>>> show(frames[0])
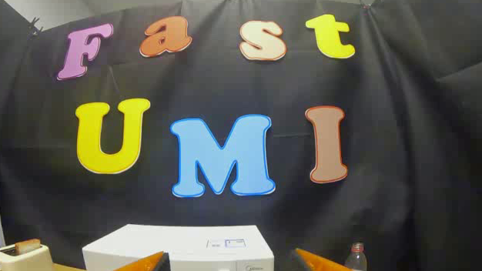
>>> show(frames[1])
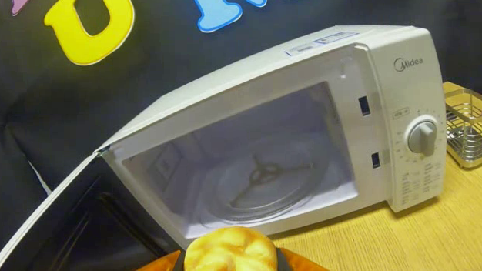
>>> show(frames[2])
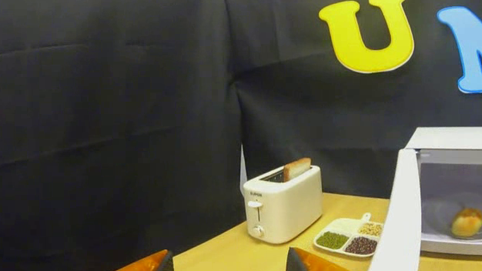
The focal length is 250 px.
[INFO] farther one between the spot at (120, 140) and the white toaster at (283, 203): the spot at (120, 140)
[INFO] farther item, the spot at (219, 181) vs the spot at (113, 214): the spot at (219, 181)
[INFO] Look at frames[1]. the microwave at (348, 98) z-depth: 232 mm
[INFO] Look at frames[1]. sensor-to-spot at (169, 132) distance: 243 mm
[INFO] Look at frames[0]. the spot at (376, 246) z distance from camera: 701 mm
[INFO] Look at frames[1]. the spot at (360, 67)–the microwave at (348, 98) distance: 41 mm
